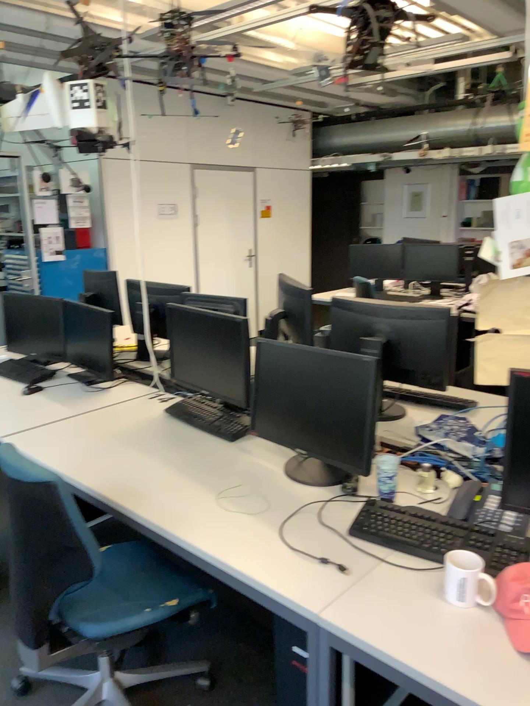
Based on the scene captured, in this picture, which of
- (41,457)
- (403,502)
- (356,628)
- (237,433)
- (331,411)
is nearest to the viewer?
(356,628)

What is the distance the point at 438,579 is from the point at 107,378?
2176 mm

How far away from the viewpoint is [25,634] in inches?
67.4

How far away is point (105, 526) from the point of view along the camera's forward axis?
267cm

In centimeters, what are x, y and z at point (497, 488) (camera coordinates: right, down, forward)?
(69, 42, 174)

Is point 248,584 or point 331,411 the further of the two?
point 331,411

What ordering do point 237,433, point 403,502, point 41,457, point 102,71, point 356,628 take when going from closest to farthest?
point 356,628 → point 403,502 → point 41,457 → point 237,433 → point 102,71

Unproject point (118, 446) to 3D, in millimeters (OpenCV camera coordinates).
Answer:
(-554, 388, 2242)

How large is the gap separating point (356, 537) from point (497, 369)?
59cm

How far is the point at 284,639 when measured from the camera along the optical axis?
158cm

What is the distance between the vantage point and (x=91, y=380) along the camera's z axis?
309 centimetres

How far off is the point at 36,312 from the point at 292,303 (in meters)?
1.56

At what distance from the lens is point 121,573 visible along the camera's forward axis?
1.94m

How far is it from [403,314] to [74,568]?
5.25ft

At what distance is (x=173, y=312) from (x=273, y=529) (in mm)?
1148

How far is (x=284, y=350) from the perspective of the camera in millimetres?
2020

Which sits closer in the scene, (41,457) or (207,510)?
(207,510)

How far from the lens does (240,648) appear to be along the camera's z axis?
2229mm

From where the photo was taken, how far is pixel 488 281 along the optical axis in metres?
1.56

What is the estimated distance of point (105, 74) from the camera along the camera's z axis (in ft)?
8.39

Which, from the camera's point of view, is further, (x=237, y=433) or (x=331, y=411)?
(x=237, y=433)

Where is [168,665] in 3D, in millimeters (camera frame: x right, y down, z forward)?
(-332, 1113, 2045)

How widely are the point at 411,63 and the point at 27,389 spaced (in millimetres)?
2274
